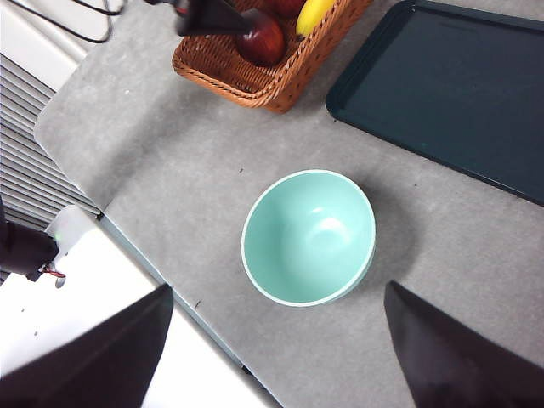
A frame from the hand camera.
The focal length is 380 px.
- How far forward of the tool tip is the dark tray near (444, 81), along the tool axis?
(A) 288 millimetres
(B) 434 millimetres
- (A) 288 millimetres
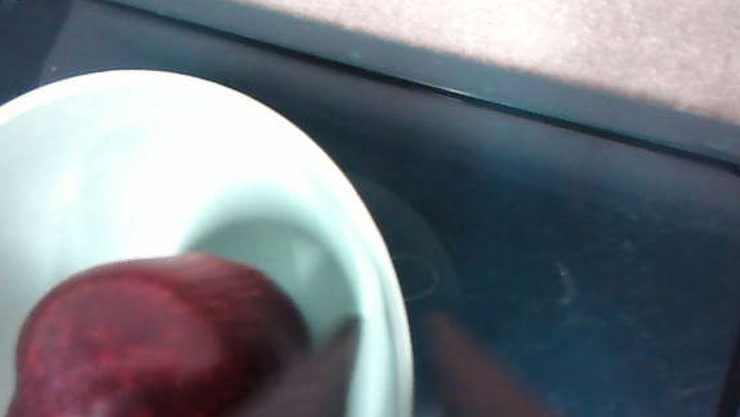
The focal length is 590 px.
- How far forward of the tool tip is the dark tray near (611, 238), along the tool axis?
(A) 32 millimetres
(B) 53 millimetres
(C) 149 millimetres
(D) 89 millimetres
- (A) 32 millimetres
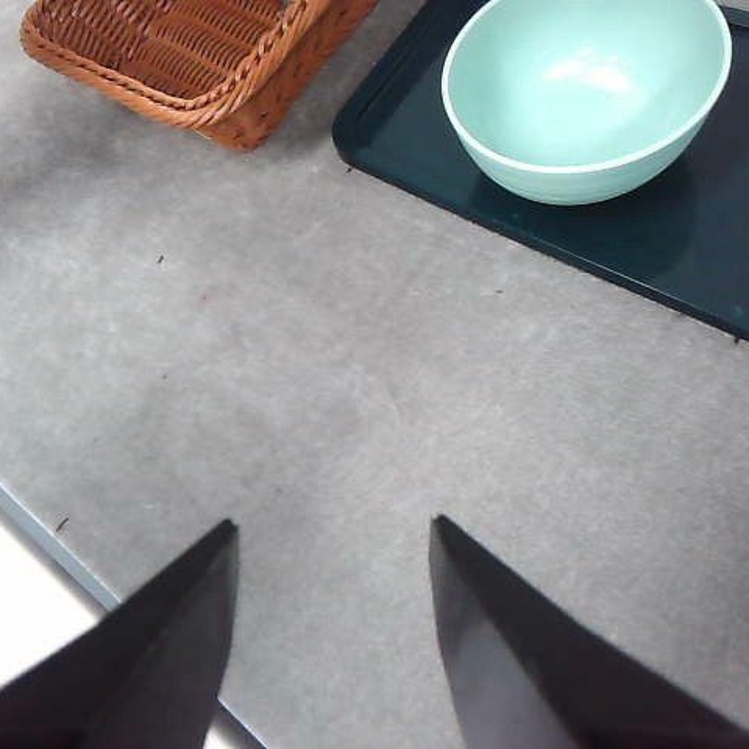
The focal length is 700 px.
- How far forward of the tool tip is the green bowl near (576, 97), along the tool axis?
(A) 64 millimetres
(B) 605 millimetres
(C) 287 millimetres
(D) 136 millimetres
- (C) 287 millimetres
